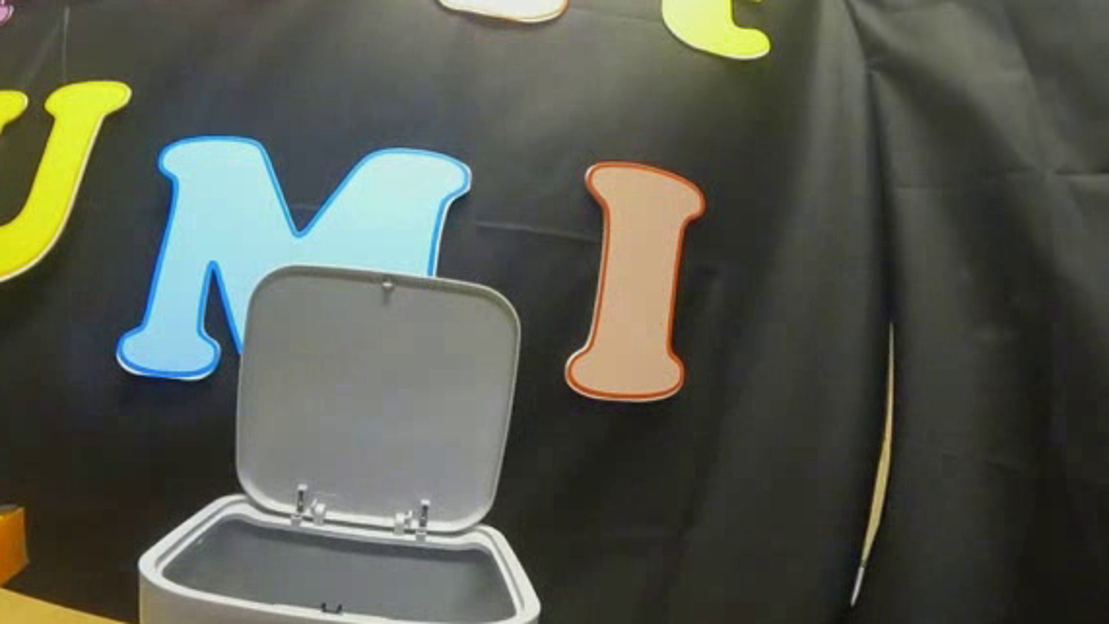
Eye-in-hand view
- Imagine wiping the image blank with a sideways stroke beginning at the right border. Does the lid vanish ahead of the centre point?
- no
- If the wrist turned the camera toward the lid, would it be turning left or right?
- left
